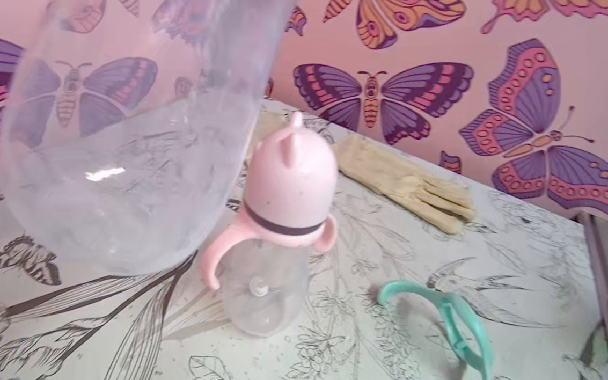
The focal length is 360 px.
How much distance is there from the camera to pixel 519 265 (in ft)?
1.726

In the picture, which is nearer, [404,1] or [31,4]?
[31,4]

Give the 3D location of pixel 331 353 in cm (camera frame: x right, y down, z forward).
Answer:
(2.3, 14.6, 34.1)

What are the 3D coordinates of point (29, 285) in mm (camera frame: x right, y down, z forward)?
(-263, 85, 301)

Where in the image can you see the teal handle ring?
(462,351)

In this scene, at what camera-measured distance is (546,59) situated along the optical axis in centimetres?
63.5

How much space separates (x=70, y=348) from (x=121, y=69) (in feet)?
0.923

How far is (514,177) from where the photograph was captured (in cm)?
71.1

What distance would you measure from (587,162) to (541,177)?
0.059 metres

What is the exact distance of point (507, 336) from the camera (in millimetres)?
418

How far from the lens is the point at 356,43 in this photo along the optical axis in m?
0.737

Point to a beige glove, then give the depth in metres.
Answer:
(407,178), 0.627 metres

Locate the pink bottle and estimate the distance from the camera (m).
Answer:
[279,218], 0.256 m

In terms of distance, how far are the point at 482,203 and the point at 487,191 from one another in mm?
51

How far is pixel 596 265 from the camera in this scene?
0.565 metres

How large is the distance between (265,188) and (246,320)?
0.436 ft

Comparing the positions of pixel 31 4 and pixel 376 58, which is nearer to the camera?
pixel 31 4

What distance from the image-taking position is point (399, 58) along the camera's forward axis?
2.351ft

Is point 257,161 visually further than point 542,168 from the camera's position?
No

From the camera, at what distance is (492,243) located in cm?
55.2
